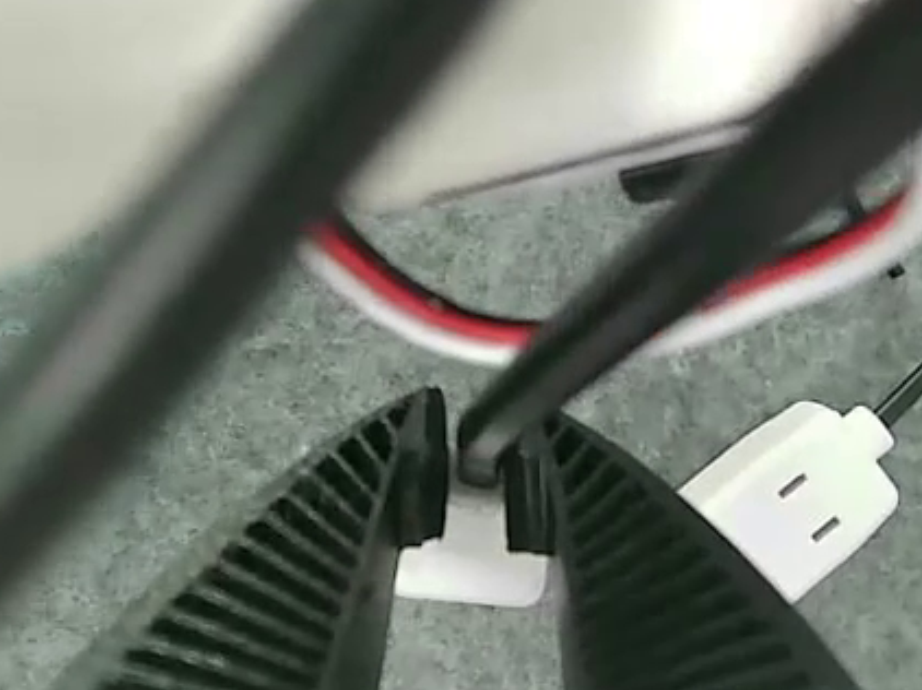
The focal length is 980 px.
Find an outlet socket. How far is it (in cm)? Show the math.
Position in the image: (792, 496)
Edges: (757, 428), (858, 548)
Span in the image = √((858 − 757)² + (548 − 428)²) = 157 px
Real span ≈ 3.3 cm
Distance from the camera = focal length × real span / span in the image = 980 × 3.3 / 157 = 20.6 cm
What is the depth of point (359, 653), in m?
0.095
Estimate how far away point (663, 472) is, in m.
0.229
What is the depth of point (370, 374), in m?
0.226
